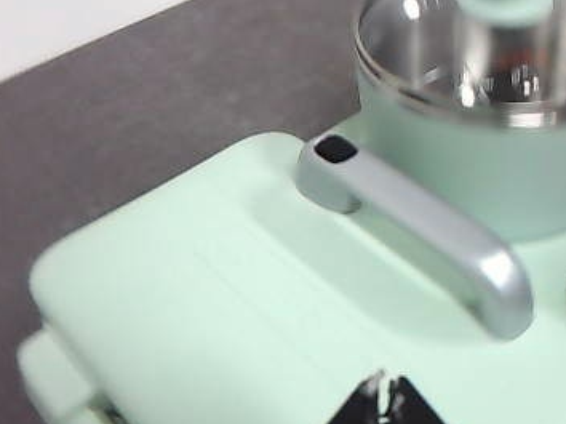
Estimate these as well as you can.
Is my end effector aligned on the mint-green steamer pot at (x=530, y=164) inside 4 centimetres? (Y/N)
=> N
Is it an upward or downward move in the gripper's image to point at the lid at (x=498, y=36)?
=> up
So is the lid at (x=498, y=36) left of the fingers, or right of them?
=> right
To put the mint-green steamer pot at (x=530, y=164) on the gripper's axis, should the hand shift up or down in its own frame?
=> down
